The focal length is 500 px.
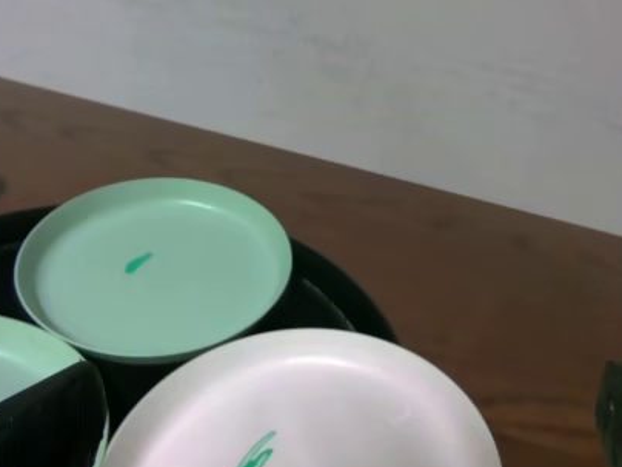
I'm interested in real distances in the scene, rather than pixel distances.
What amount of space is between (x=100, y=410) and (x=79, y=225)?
0.329 m

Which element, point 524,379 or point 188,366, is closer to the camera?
point 188,366

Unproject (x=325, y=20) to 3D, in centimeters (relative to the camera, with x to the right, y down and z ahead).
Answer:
(1.7, -23.6, 54.9)

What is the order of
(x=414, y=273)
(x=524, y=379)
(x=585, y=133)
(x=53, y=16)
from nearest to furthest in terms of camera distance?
(x=524, y=379), (x=414, y=273), (x=585, y=133), (x=53, y=16)

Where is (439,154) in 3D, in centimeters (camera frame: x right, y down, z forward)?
(15.3, -9.3, 58.1)

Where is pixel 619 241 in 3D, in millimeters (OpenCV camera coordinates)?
(358, 9, 554)

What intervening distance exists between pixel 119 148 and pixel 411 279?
1.159 feet

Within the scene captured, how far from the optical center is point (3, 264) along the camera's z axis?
36.9cm

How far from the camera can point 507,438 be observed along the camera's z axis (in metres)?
0.302

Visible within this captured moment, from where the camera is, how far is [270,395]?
0.947 ft

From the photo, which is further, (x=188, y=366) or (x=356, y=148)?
(x=356, y=148)

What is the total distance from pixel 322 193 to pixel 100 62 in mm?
351

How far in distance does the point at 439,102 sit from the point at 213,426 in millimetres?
426

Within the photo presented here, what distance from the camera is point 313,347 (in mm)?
312

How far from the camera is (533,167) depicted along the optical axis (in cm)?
55.5

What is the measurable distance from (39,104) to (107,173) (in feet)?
0.694

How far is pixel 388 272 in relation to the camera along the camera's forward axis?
0.436 m

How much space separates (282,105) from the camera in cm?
61.1

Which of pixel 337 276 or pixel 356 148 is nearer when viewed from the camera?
pixel 337 276

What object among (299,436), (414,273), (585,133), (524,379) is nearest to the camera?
(299,436)

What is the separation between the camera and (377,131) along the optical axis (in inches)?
23.25

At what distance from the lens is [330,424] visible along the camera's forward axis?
27.8 cm

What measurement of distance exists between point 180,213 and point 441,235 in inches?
10.07
